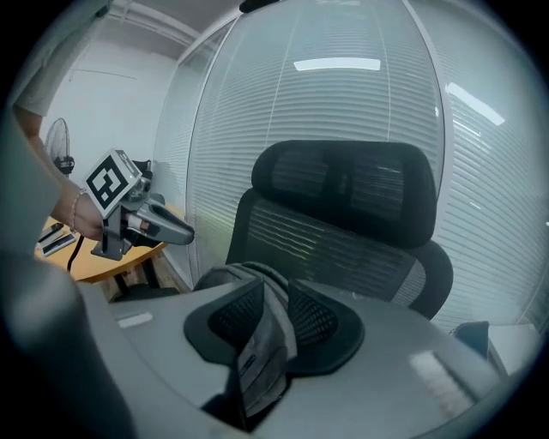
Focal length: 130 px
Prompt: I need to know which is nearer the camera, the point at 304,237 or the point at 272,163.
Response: The point at 272,163

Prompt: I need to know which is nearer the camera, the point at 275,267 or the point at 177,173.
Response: The point at 275,267

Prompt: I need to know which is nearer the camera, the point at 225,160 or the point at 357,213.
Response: The point at 357,213

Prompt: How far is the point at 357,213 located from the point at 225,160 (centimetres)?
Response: 53.9 cm

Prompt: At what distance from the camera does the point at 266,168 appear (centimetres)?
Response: 29.6 cm

